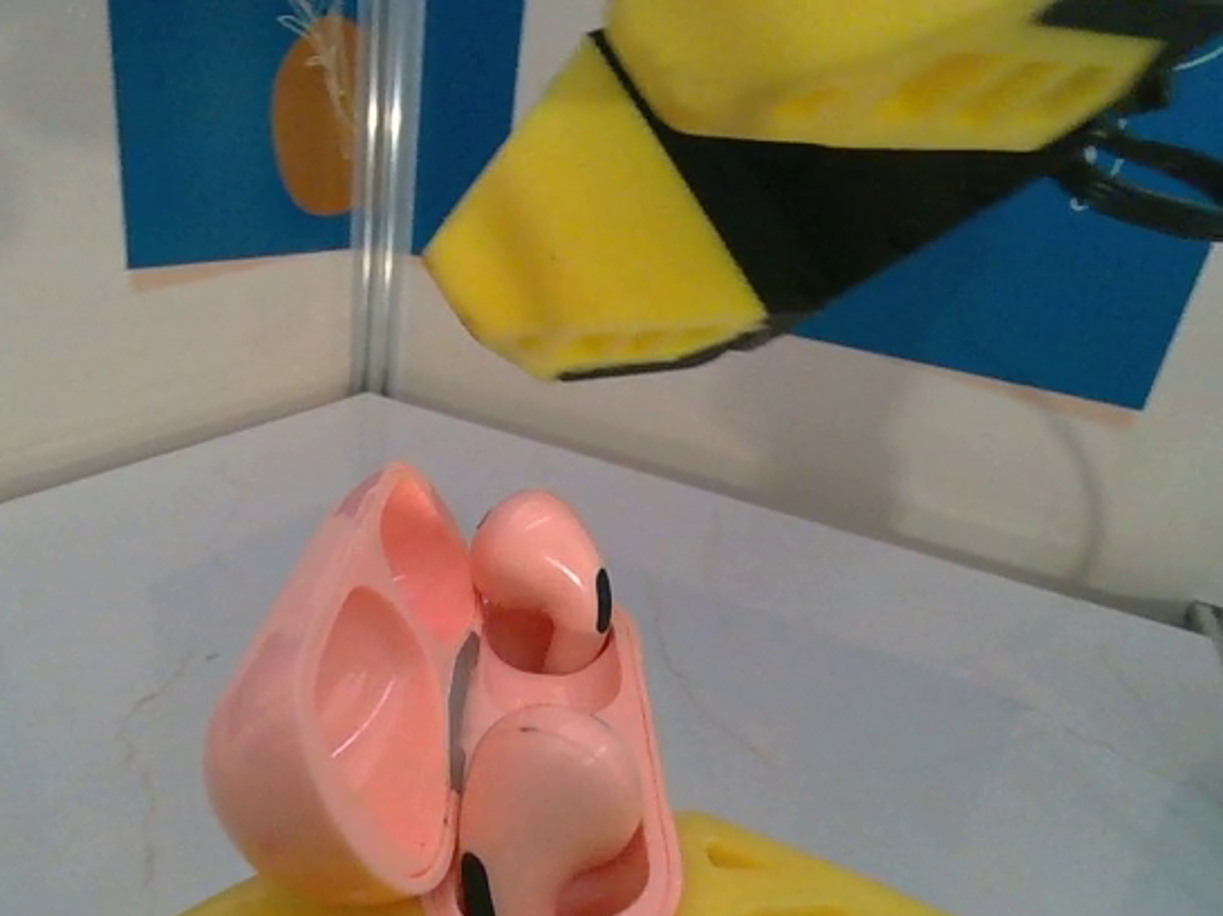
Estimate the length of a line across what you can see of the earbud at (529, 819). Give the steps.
Actual span ≈ 1.4 cm
Opposite edges: (460, 819), (639, 819)
Span in pixels = 639 - 460 = 179 px
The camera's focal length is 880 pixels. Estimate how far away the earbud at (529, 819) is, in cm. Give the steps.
Distance from the camera = focal length × actual span / span in pixels = 880 × 1.4 / 179 = 6.9 cm
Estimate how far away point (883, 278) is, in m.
0.660
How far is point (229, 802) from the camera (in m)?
0.061
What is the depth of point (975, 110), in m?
0.094
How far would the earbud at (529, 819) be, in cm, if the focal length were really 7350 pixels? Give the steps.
Distance from the camera = focal length × actual span / span in pixels = 7350 × 1.4 / 179 = 57.5 cm
